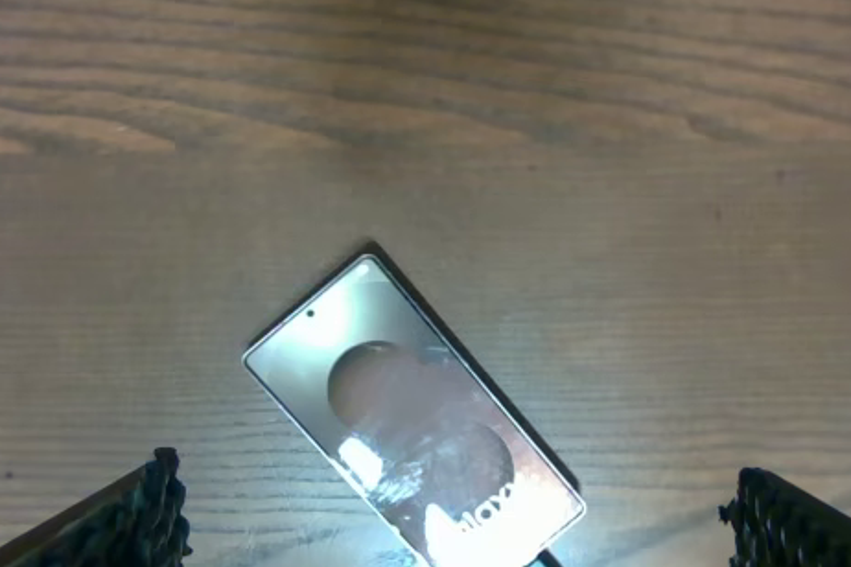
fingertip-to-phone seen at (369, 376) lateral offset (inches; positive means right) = -1.9
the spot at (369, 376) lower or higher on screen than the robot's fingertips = higher
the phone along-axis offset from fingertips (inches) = 6.2
